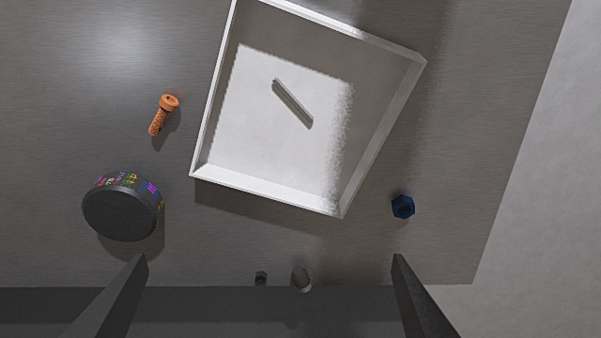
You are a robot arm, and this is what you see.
Operator: What's the camera's distance to the driver bit near (292, 99)? Roughly is fine.
Robot: 39 cm
Operator: what's the side-to-side gap from the fingers to the bolt near (162, 114)
Roughly is fine.
Robot: Left: 13 cm
Operator: What's the camera's distance to the tray near (327, 86)? Roughly is fine.
Robot: 39 cm
Operator: In which direction and by how much should the end effector translate sideways to align with the nut near (403, 211)? Roughly is fine.
Robot: Right: 14 cm
Operator: What is the depth value of the bolt near (162, 114)? Roughly is fine.
Robot: 39 cm
Operator: Give the horizontal offset in the image from the fingertips to the tray near (327, 86). Roughly is fine.
Robot: Right: 4 cm
